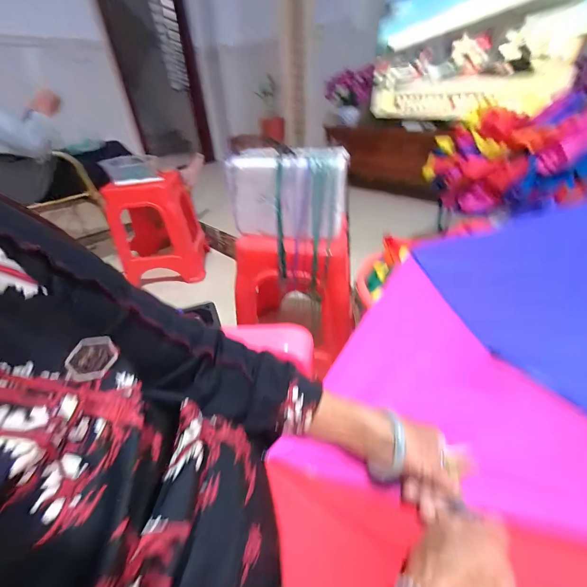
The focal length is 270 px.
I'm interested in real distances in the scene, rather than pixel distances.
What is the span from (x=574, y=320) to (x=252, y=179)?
0.647 m

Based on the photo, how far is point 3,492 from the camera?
0.146 meters

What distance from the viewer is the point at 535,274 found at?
0.442m

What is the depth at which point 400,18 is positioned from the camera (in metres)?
1.667

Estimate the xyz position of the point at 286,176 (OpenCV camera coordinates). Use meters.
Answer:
(-0.015, -0.263, 0.618)

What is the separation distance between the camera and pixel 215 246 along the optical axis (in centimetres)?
169.1

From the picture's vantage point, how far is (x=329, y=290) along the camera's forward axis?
71.7 cm

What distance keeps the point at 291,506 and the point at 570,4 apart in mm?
2208

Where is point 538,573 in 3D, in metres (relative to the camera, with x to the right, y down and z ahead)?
(0.235, 0.268, 0.263)

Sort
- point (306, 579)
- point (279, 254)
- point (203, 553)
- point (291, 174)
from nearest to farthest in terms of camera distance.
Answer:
point (203, 553) < point (306, 579) < point (291, 174) < point (279, 254)

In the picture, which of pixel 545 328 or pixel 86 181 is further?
pixel 86 181

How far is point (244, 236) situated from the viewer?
733mm

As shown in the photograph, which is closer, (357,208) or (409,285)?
(409,285)

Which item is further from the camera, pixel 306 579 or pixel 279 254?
pixel 279 254

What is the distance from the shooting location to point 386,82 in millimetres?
1934

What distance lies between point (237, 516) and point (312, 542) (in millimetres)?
108

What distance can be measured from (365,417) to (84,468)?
10.02 inches

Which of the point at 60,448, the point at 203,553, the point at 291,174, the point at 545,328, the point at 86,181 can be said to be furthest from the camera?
the point at 86,181

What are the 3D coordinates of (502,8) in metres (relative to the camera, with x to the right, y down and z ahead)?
(1.004, -1.365, 1.316)

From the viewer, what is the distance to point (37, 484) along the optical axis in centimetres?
16.0

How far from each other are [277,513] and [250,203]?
0.608m

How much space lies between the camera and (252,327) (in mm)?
417

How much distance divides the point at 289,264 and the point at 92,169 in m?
1.004
